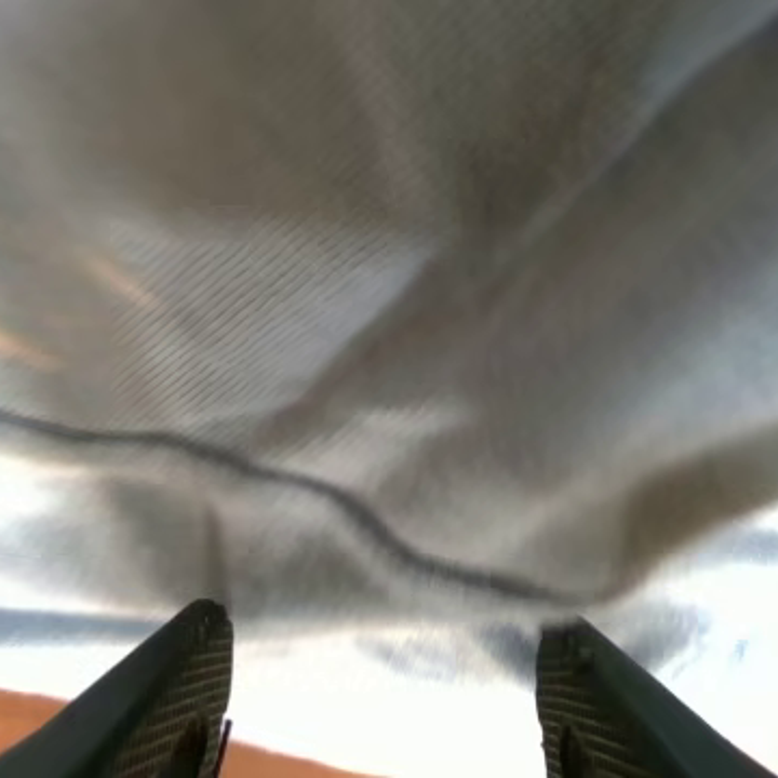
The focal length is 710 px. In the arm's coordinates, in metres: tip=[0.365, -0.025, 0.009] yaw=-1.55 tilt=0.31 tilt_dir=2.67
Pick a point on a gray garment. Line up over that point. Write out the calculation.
Gray garment: pixel (519, 273)
Spot straight below the gripper: (398, 558)
Offset right in the image ≈ 0.012 m
Offset up in the image ≈ 0.050 m
Image right, in the arm's axes = (cos(yaw), sin(yaw)) = (cos(-1.55), sin(-1.55)) = (0.021, -1.000)
Image up, in the arm's axes = (-sin(yaw), cos(yaw)) = (1.000, 0.021)
Move = offset right × image right + offset up × image up = 0.012 × (0.021, -1.000) + 0.050 × (1.000, 0.021) = (0.050, -0.011) m
Goal = tip + move = (0.365, -0.025) + (0.050, -0.011) = (0.415, -0.036) m
Distance to move = √(0.050² + (-0.011)²) = 0.051 m
Lined up already (within 0.02 m)? 0.051 ≥ 0.02, so no
